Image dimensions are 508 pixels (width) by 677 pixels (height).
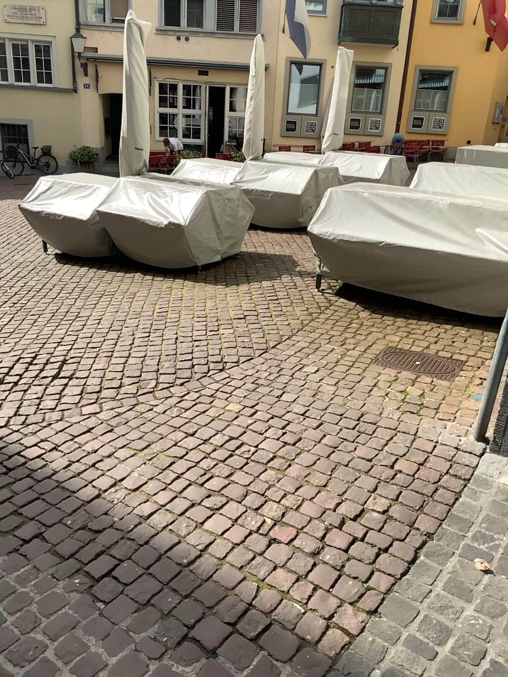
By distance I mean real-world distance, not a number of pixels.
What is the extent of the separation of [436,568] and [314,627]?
55 centimetres

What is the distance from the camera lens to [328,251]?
4.85m

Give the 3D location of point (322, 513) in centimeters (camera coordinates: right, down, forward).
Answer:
(30, 78, 242)

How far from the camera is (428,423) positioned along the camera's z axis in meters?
3.13

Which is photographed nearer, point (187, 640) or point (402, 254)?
point (187, 640)

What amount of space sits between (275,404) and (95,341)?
5.74 ft

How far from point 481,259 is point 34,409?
127 inches

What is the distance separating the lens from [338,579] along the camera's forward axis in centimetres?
206

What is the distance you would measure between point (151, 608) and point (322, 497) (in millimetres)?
909

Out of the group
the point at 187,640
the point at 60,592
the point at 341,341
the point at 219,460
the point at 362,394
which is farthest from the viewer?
the point at 341,341

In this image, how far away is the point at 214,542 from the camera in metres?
2.26

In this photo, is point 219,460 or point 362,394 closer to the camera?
point 219,460

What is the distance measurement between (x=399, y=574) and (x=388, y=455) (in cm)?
81

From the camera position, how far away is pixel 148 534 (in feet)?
7.58

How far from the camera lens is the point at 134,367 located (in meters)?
3.97

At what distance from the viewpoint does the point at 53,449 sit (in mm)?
2961

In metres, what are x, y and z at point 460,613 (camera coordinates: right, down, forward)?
(0.71, 0.96, 1.92)

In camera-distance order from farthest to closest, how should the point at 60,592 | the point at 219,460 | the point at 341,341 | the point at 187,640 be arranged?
the point at 341,341 → the point at 219,460 → the point at 60,592 → the point at 187,640

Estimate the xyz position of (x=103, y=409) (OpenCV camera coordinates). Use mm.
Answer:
(-898, 473, 3375)

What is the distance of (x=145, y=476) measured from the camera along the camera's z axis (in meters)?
2.71

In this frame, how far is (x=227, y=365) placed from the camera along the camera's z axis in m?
3.97

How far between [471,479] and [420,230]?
101 inches

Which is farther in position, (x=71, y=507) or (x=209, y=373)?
(x=209, y=373)
